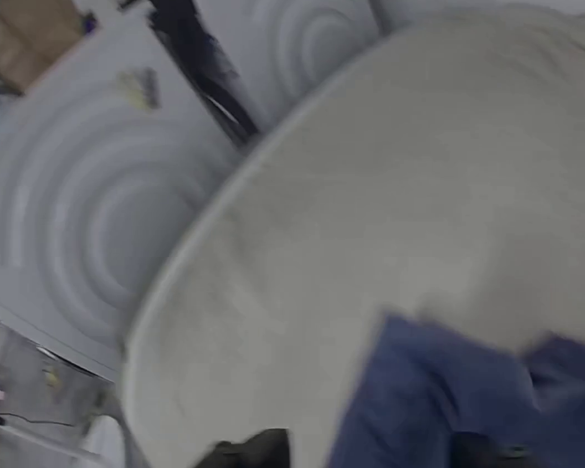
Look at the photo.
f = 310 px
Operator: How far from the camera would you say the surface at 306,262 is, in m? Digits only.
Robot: 0.281
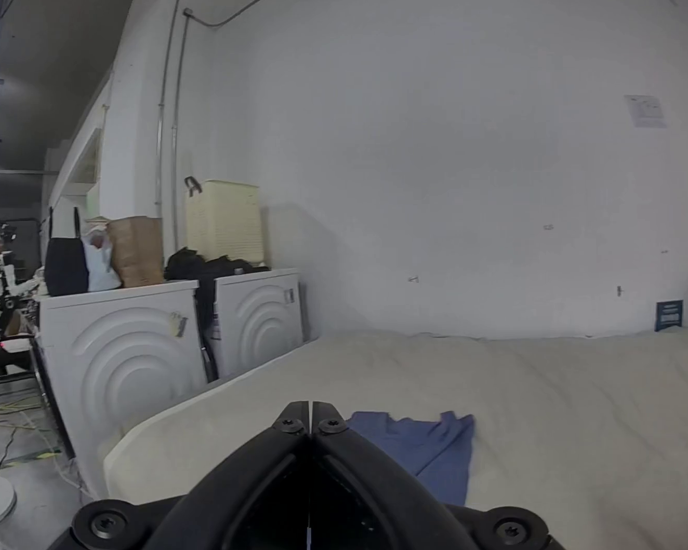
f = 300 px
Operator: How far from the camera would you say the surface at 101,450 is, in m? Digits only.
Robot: 0.478
